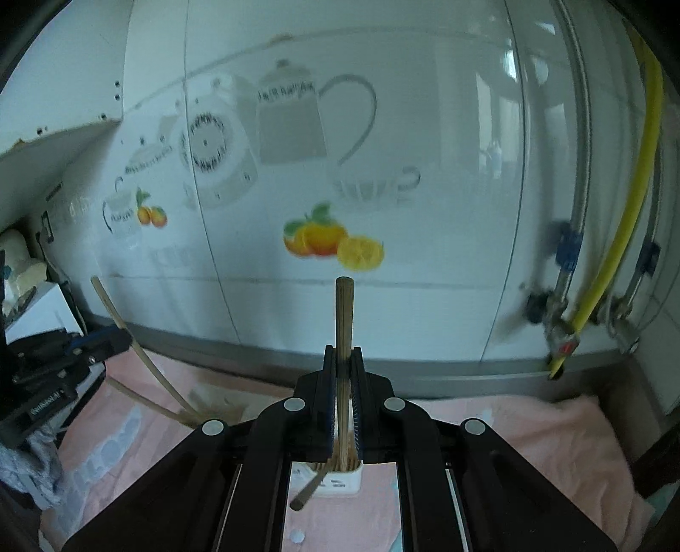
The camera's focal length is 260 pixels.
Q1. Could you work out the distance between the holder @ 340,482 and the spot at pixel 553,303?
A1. 29.0 cm

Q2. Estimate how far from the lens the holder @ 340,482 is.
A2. 22.2 cm

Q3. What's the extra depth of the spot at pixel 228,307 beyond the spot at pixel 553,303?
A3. 12.2 cm

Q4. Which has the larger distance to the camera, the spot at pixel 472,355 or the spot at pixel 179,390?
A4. The spot at pixel 179,390

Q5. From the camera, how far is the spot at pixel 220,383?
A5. 34.5 cm

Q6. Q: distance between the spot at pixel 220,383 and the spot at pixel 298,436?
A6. 34.1 cm

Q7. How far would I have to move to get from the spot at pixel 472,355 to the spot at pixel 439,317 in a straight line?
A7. 8.1 cm

